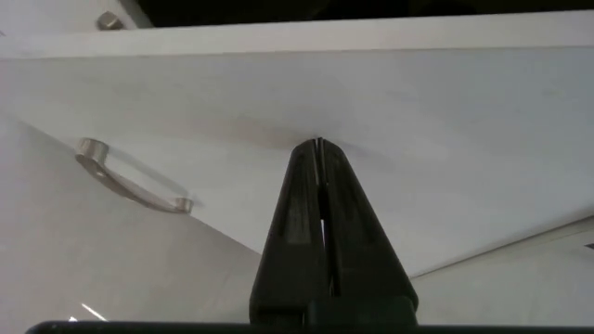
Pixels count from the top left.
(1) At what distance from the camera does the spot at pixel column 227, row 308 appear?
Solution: About 82.3 cm.
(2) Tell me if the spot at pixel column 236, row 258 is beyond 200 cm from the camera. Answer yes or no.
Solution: no
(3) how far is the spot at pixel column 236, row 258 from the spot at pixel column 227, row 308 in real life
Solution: Around 13.2 cm.
